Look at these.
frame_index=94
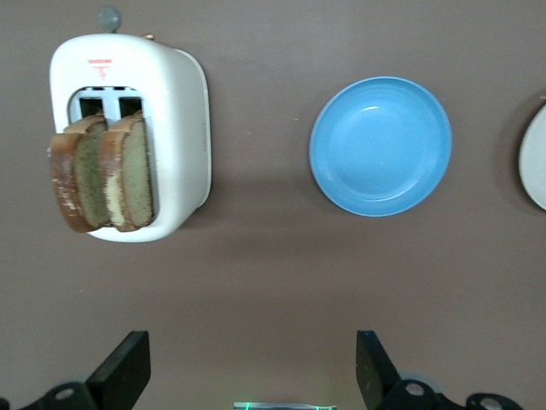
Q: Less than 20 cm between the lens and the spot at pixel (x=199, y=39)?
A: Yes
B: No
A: B
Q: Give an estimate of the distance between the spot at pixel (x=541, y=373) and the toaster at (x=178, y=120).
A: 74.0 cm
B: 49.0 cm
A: A
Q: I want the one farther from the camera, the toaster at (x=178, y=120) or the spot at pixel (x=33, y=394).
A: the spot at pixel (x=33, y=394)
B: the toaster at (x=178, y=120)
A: A
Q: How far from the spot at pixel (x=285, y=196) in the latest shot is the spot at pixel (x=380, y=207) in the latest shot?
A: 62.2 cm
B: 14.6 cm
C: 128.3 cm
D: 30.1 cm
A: B
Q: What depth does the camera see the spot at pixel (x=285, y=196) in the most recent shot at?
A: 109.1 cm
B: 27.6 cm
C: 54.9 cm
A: C
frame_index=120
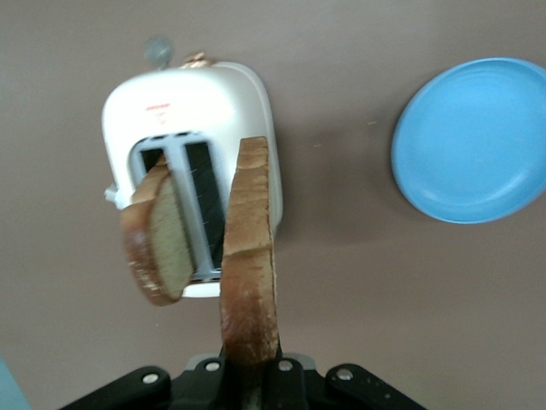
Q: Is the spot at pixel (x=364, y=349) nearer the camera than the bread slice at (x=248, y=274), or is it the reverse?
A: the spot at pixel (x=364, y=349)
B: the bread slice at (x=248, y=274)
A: B
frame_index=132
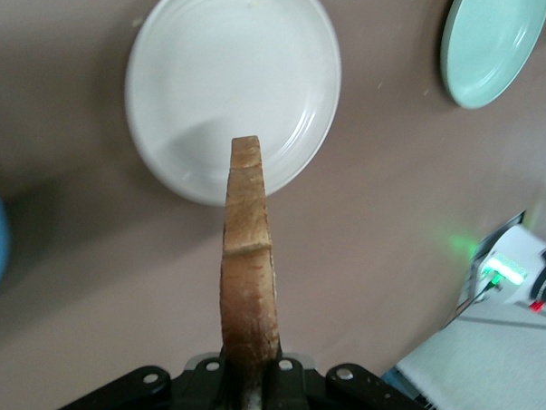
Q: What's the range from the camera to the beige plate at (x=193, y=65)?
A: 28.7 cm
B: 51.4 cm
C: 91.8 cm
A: A
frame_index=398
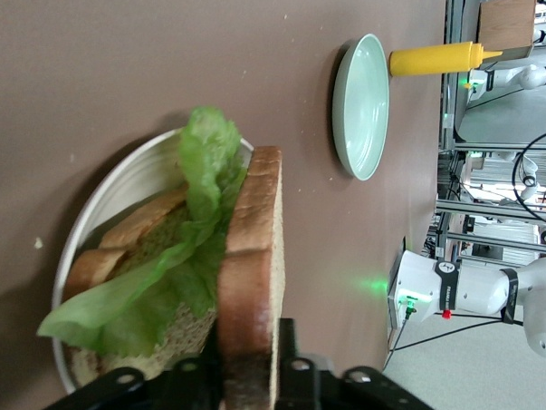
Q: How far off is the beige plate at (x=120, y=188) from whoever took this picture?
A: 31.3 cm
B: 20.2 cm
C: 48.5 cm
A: B
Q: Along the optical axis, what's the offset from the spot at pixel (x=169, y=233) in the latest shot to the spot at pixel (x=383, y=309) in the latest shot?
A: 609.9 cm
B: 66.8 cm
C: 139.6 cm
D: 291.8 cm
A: B
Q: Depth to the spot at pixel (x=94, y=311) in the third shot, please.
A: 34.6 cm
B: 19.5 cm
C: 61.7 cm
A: A
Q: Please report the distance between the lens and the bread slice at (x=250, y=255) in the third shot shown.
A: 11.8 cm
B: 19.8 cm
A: A
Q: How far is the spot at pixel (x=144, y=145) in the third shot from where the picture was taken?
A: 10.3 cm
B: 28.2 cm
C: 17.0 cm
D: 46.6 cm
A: B
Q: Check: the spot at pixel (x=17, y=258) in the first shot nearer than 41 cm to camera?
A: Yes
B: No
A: B
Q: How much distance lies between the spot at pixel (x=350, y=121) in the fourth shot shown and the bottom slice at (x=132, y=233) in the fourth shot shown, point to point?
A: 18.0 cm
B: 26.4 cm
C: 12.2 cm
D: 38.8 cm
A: D
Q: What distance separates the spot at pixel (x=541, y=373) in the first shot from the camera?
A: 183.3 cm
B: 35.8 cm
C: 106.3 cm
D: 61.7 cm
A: D
